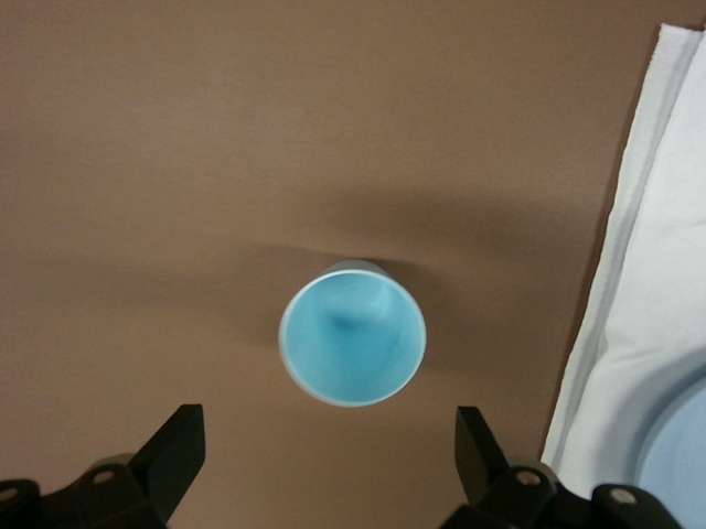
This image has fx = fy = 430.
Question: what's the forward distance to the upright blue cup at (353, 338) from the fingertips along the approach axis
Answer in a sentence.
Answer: Only counting the approach direction, the upright blue cup at (353, 338) is forward of the fingertip plane by 141 millimeters.

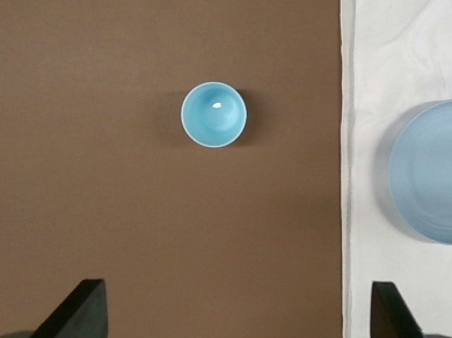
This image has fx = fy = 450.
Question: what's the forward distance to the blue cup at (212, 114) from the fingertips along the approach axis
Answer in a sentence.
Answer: Only counting the approach direction, the blue cup at (212, 114) is forward of the fingertip plane by 433 millimeters.

